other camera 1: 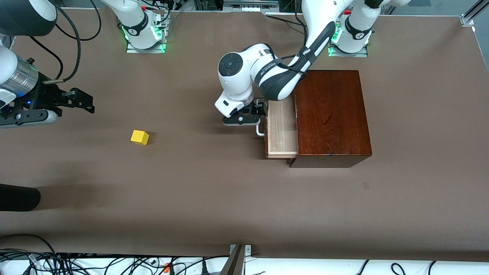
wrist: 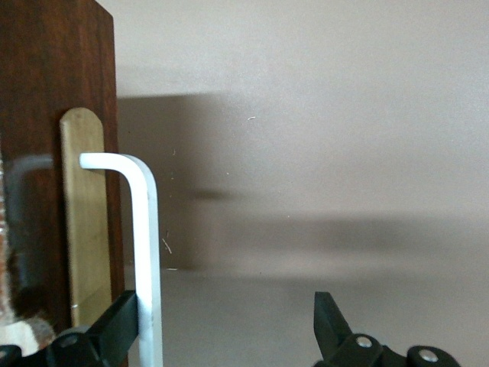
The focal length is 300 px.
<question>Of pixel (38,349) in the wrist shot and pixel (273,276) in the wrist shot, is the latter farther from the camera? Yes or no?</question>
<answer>Yes.</answer>
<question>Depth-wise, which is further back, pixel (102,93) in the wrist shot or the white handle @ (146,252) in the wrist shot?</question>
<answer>Pixel (102,93) in the wrist shot.</answer>
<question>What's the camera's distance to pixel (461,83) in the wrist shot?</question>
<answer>0.244 m.</answer>
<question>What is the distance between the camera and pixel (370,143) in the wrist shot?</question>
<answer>0.259 m.</answer>
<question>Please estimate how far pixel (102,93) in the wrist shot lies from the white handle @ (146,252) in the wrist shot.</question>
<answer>0.096 m.</answer>
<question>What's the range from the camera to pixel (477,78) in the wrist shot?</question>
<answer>0.242 m.</answer>
